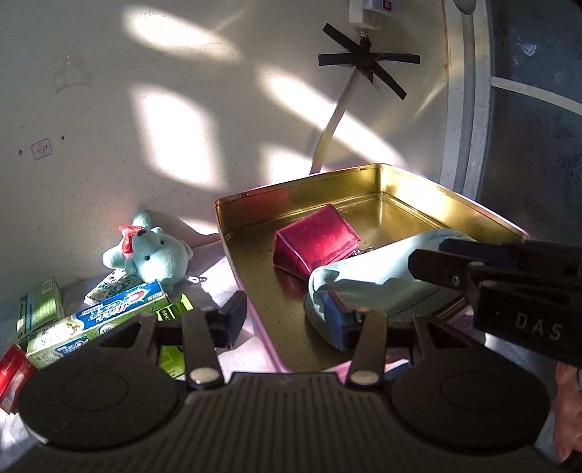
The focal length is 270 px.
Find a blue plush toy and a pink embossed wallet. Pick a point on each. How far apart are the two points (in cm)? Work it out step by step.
Blue plush toy: at (148, 253), depth ≈ 29.3 cm
Pink embossed wallet: at (322, 238), depth ≈ 31.6 cm
Gap across the image ≈ 20.6 cm
Depth gap = 31.6 − 29.3 = 2.3 cm
Straight-line distance = √(gap across the image² + depth gap²) = √(20.6² + 2.3²) = 20.7 cm
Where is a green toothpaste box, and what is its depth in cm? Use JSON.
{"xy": [61, 337], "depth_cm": 20.2}
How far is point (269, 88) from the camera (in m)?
0.34
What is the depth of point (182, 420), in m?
0.04
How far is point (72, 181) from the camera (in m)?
0.28
